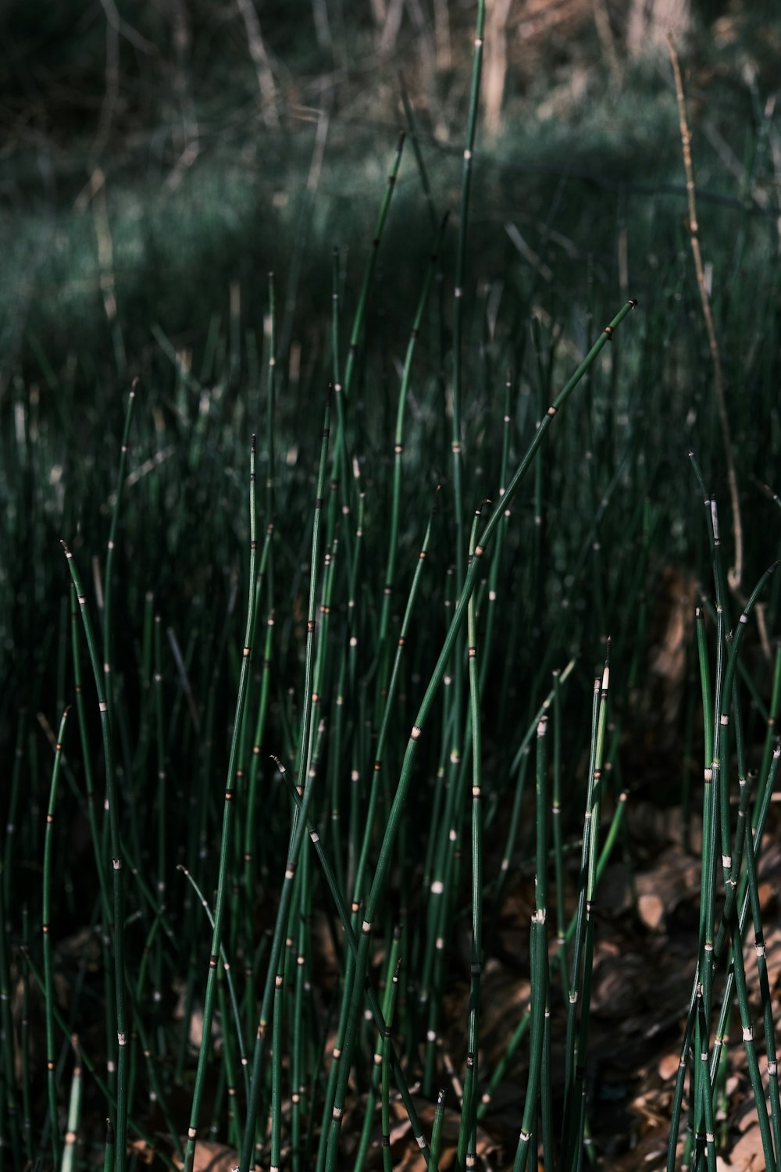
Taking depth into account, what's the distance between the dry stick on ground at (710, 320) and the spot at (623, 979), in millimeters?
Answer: That's roughly 644 mm.
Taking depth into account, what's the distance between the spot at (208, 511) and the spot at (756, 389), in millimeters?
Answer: That's roughly 626 mm.
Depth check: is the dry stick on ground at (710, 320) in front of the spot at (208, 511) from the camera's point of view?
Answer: yes
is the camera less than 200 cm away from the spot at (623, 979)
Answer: yes
